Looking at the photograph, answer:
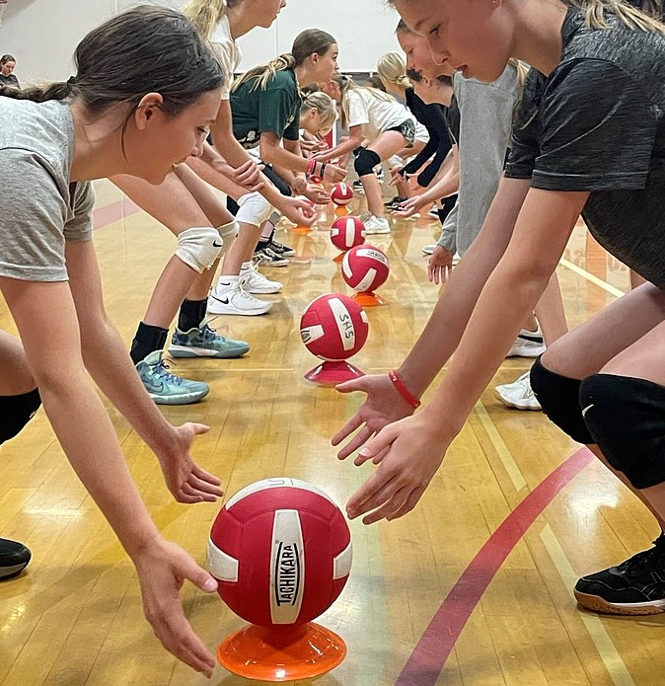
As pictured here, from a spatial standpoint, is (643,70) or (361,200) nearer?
(643,70)

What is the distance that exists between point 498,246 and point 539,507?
1066 mm

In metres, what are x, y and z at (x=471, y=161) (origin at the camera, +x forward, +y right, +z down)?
(3.95, 0.53, -0.69)

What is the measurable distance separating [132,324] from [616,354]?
3.73m

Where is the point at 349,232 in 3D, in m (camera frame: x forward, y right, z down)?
(7.11, 0.12, -0.75)

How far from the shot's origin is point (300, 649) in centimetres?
223

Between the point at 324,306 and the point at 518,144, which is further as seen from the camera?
the point at 324,306

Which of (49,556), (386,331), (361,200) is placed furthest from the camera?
(361,200)

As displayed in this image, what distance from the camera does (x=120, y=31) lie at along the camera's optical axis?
6.11 ft

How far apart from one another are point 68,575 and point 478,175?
2.14 metres

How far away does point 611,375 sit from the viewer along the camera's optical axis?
1809mm

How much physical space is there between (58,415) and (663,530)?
153 centimetres

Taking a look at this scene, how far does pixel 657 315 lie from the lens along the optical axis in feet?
7.25

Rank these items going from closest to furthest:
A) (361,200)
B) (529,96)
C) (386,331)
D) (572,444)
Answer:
(529,96), (572,444), (386,331), (361,200)

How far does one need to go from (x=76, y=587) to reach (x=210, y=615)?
1.16ft

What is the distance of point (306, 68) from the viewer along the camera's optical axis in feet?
23.7

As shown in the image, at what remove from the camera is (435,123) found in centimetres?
944

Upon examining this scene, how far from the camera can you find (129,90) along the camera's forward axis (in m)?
1.86

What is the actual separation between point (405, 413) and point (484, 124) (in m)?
2.02

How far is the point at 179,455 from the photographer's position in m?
2.21

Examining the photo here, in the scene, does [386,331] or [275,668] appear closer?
[275,668]

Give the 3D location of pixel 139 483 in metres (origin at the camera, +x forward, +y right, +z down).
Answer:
(3.26, -0.59, 0.42)

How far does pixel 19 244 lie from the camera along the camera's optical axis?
5.36 feet
